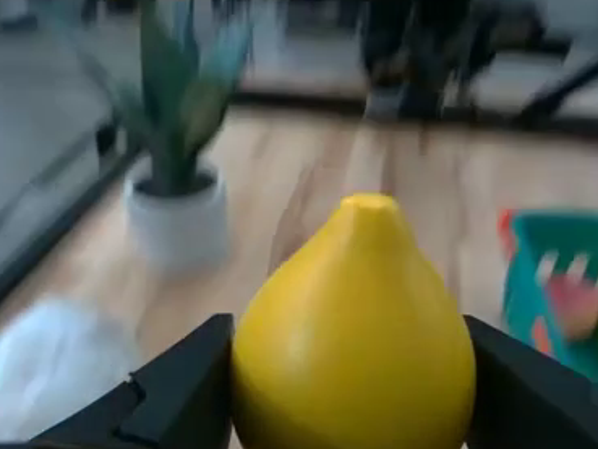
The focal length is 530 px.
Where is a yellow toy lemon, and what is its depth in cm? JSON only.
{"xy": [350, 352], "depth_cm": 8.1}
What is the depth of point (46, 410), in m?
0.32
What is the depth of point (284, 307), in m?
0.09
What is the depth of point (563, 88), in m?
0.75
